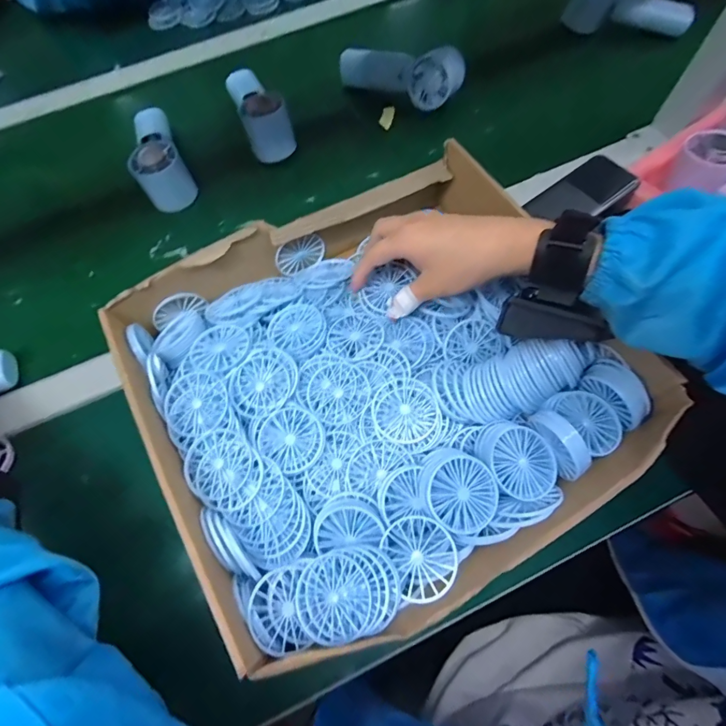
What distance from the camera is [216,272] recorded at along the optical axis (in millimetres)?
368

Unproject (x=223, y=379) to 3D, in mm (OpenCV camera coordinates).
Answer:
(-114, 14, 333)

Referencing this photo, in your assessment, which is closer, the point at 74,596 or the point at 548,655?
the point at 74,596

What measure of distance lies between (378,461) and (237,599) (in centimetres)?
13.1

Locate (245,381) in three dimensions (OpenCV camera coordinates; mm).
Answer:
(-97, 15, 337)

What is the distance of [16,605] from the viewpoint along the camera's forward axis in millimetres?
226

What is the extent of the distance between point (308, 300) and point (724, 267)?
303 millimetres

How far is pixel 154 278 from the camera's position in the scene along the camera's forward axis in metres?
0.342

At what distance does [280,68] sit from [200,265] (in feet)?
1.458

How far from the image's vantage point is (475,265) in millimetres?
302

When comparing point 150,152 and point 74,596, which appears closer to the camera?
point 74,596

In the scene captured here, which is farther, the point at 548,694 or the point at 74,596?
the point at 548,694

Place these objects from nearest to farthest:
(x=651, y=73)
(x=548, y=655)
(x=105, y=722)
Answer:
(x=105, y=722)
(x=548, y=655)
(x=651, y=73)

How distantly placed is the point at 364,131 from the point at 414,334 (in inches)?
12.13

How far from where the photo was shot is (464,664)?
378mm

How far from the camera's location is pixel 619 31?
540 mm

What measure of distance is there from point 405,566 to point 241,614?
0.110m

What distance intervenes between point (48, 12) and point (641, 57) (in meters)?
0.871

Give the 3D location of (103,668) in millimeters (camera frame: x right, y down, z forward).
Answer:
(-140, 164, 219)

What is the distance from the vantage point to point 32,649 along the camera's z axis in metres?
0.209

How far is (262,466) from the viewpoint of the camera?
12.10 inches

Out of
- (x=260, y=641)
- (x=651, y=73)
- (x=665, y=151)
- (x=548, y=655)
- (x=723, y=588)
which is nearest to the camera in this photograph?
(x=260, y=641)

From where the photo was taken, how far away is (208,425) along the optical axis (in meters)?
0.319
